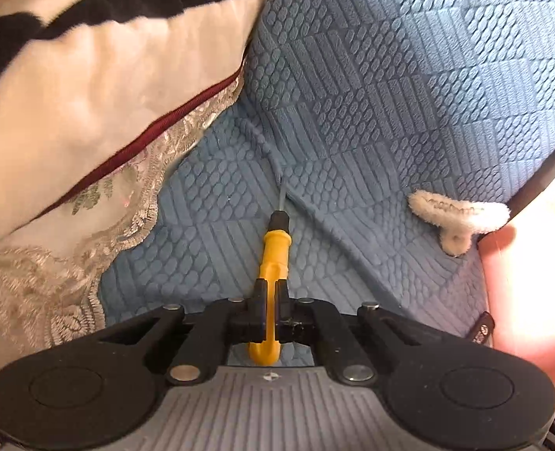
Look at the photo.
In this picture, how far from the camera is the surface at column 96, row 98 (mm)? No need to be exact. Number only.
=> 94
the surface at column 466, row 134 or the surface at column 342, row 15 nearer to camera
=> surface at column 342, row 15
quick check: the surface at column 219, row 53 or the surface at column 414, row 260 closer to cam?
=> surface at column 219, row 53
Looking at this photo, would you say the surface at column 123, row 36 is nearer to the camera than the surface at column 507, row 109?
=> Yes
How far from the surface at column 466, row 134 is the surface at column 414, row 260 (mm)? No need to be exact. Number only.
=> 144
